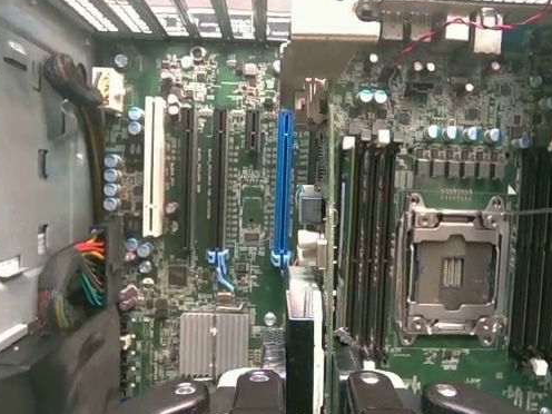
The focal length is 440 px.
nearer the camera, the gpu at column 305, row 382 or the CPU socket at column 455, row 269: the gpu
sensor-to-surface at column 270, row 270 distance: 28.9 cm
the gpu at column 305, row 382 to the CPU socket at column 455, row 269 dist: 20.0 cm
the surface at column 120, row 390 distance to camera: 28.9 cm
depth at the surface at column 74, row 217: 25.9 cm
farther object (the surface at column 56, row 132 | the surface at column 266, row 254): the surface at column 266, row 254
true distance the surface at column 56, row 132 to the surface at column 145, row 377: 16.5 cm
